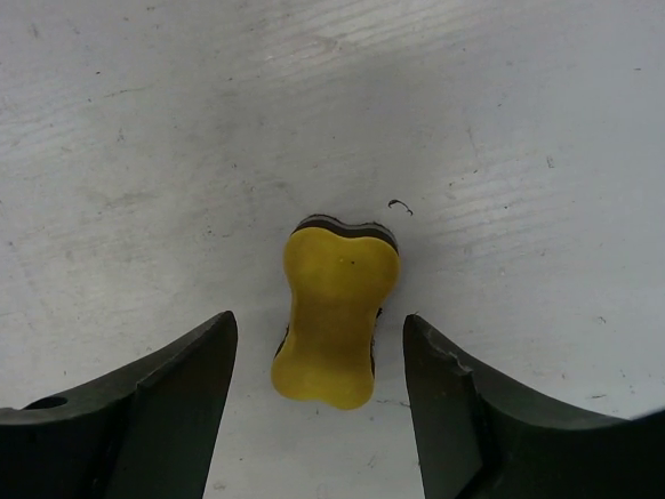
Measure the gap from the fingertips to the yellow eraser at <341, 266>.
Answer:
~2.1 centimetres
